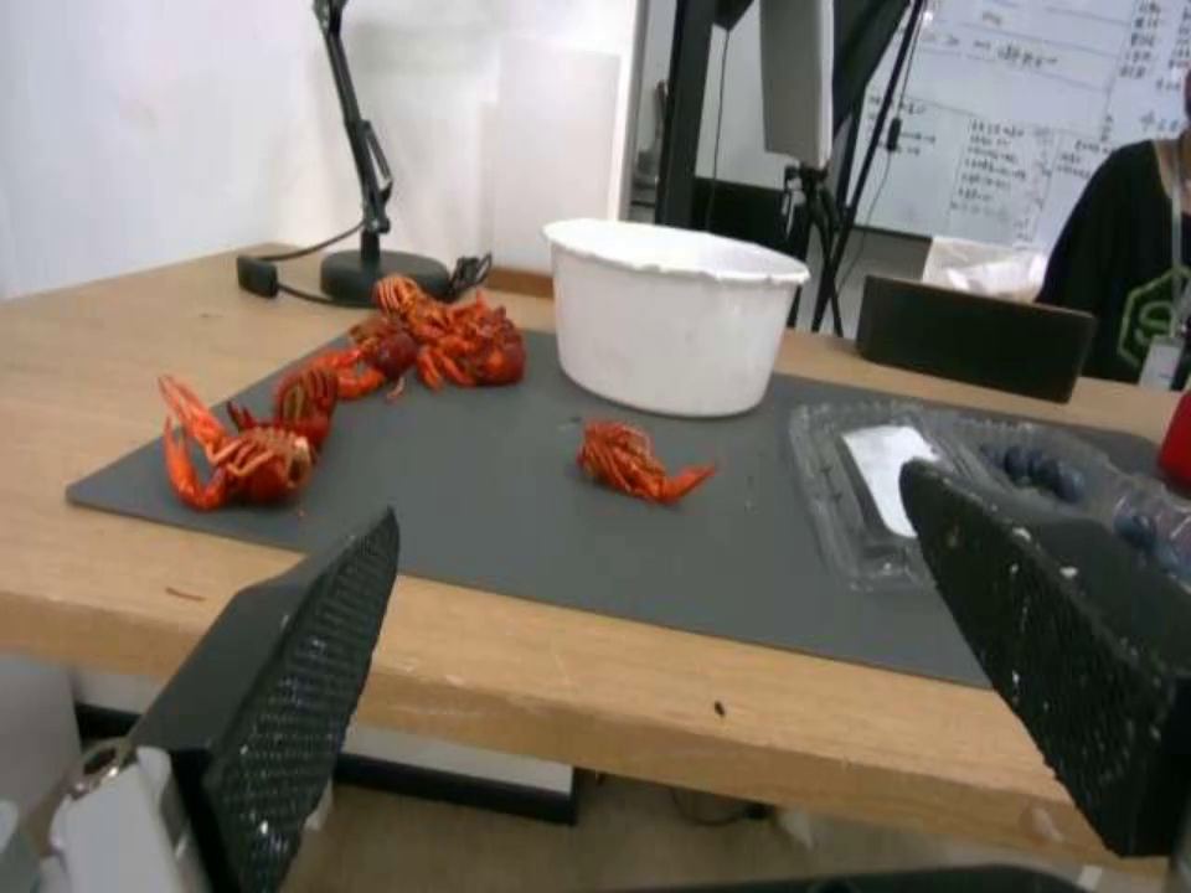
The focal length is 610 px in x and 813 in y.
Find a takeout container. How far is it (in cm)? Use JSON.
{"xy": [668, 314], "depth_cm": 43.4}
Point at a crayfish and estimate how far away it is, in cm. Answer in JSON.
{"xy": [618, 457], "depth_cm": 35.0}
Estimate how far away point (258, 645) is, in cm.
7.9
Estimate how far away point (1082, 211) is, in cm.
158.6
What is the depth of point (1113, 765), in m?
0.070
